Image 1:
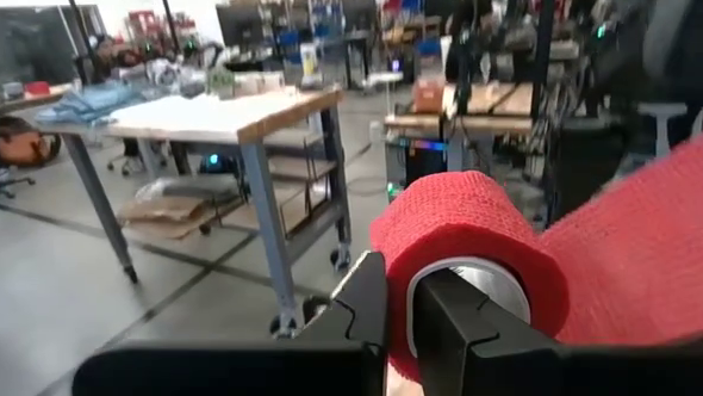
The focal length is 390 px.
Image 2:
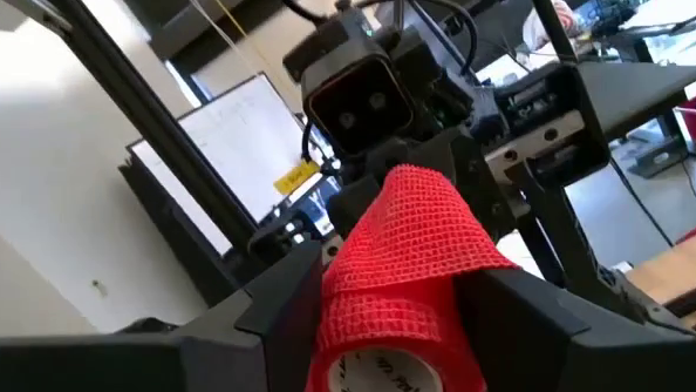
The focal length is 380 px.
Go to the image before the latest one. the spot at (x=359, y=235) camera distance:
250 cm
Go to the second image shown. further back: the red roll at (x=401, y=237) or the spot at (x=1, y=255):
the spot at (x=1, y=255)
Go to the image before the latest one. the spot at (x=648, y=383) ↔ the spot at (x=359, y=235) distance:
248 cm
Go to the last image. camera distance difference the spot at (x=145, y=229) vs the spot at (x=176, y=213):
43 cm
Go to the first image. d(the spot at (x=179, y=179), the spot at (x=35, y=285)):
115 cm
